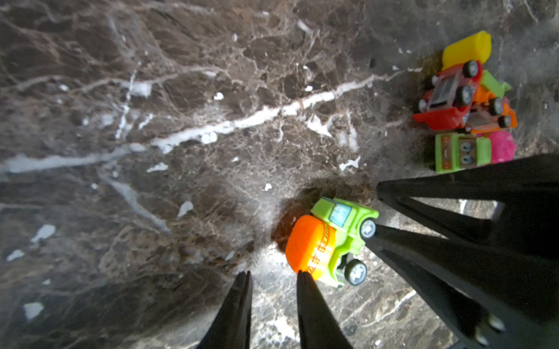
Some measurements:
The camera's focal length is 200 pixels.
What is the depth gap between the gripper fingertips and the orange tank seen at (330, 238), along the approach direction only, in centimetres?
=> 1.6 cm
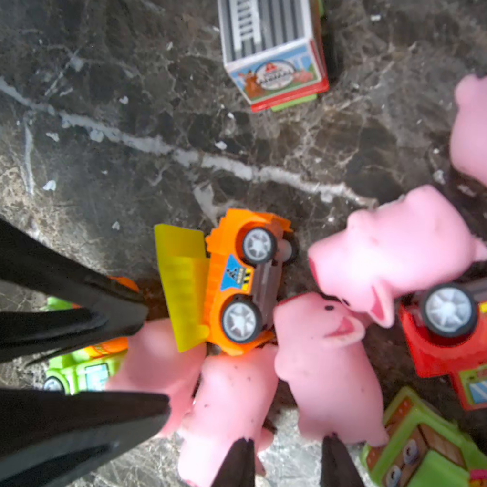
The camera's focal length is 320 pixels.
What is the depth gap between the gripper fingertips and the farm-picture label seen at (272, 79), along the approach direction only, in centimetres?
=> 4.8 cm
